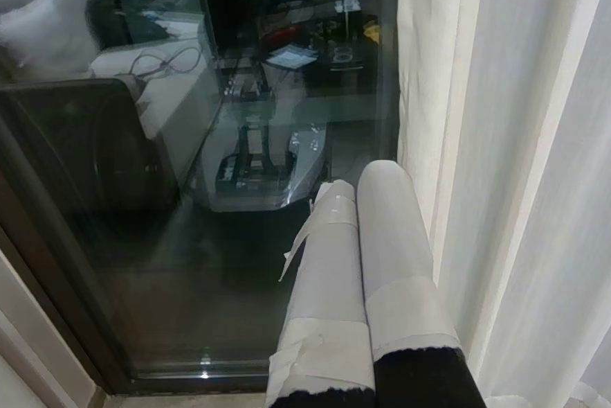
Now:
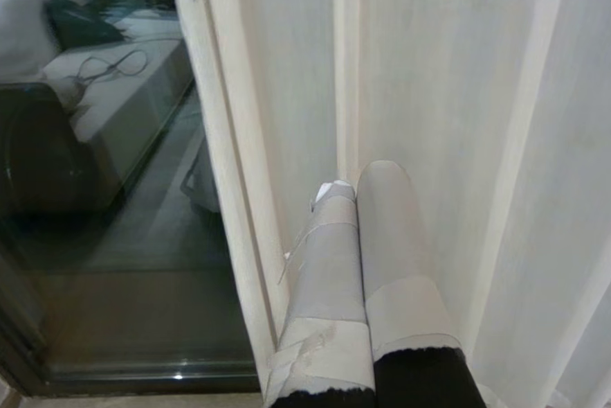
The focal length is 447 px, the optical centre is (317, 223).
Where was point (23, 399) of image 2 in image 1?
[107, 397]
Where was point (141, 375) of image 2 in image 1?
[229, 373]
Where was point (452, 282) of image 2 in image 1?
[589, 280]
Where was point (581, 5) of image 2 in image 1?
out of view
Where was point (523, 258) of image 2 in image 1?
out of view
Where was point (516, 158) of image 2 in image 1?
out of view
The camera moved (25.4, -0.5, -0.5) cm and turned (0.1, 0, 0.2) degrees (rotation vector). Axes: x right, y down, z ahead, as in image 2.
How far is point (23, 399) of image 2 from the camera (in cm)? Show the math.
Match in image 1: (107, 397)
Lens distortion: small
Without the rotation = (107, 397) rotated by (-0.1, 0, -0.2) degrees = (107, 399)
Parallax in x = 107 − 23 = 84 px
Pixels from centre = 107 − 317 = -210 px
Depth = (focal length × move right − pixels from centre × move ahead) / parallax = (447 × 25.4 − (-210) × (-0.5)) / 84 = (11353.8 − 105) / 84 = 11248.8 / 84 = 133.9 cm
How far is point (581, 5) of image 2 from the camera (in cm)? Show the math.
Match in image 1: out of view, so can't triangulate
Depth ≈ 52.0 cm
